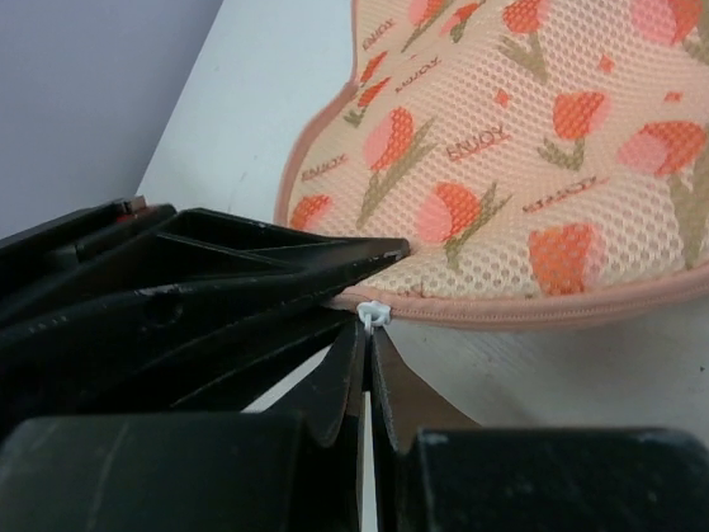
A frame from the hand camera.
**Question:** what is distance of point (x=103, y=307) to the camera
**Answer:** Its depth is about 11.0 cm.

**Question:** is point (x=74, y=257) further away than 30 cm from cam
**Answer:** no

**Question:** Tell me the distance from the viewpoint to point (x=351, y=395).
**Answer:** About 9.3 cm.

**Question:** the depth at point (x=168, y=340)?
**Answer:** I'd say 12.1 cm.

